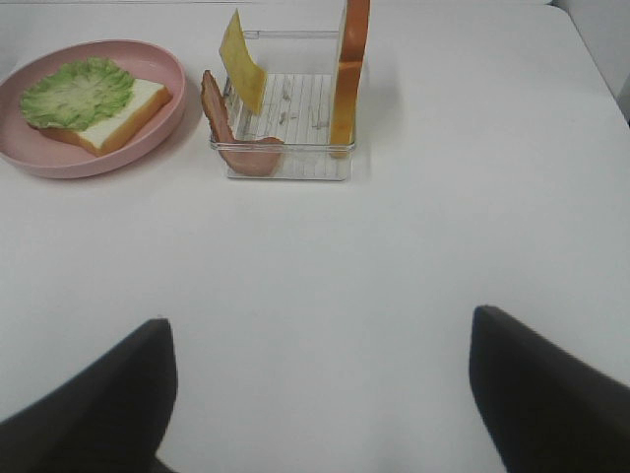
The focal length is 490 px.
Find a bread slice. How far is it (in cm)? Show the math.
Location: (108, 135)
Opposite edges: (70, 143), (168, 92)
Span in the image = √((168 - 70)² + (143 - 92)²) = 110 px
Real span ≈ 11.2 cm
Depth = focal length × real span / span in the image = 490 × 11.2 / 110 = 49.9 cm
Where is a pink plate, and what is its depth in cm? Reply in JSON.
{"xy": [31, 152], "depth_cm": 49.2}
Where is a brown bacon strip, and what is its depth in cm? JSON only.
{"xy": [250, 163], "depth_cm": 46.0}
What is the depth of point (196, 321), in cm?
37.8
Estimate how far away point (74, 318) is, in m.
0.38
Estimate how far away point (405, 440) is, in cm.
32.0
